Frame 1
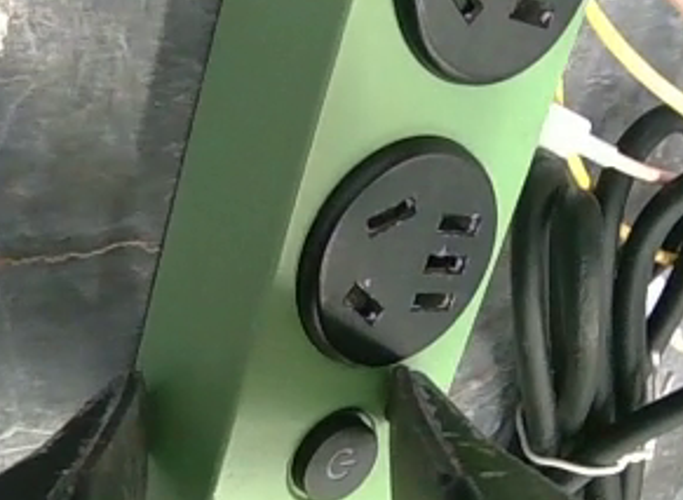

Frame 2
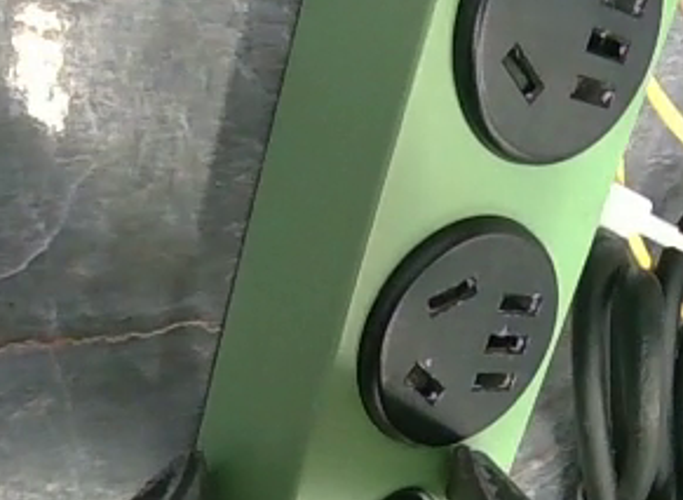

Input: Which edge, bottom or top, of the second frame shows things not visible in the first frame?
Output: top
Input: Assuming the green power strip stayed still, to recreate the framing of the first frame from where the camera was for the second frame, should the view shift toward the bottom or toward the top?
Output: toward the bottom
